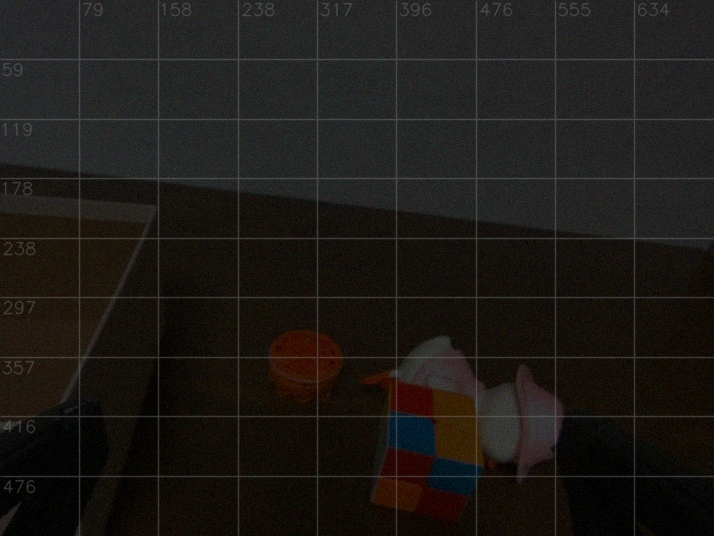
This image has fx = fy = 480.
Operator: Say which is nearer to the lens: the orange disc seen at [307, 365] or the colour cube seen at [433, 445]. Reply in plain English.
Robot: That would be the colour cube.
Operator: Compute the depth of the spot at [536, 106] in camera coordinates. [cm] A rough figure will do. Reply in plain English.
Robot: Roughly 57 centimetres from the viewpoint.
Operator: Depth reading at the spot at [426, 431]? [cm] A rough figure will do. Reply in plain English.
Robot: Close to 26 centimetres.
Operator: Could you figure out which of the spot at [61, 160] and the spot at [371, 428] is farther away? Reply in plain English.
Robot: I'd go with the spot at [61, 160].
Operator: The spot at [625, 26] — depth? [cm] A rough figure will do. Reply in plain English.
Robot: I'd estimate 53 centimetres.
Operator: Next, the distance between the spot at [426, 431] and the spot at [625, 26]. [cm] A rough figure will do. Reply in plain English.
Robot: ~50 centimetres
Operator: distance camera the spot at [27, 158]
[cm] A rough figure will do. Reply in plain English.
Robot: 55 centimetres, roughly.
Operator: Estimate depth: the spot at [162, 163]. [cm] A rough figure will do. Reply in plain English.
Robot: 57 centimetres, roughly.
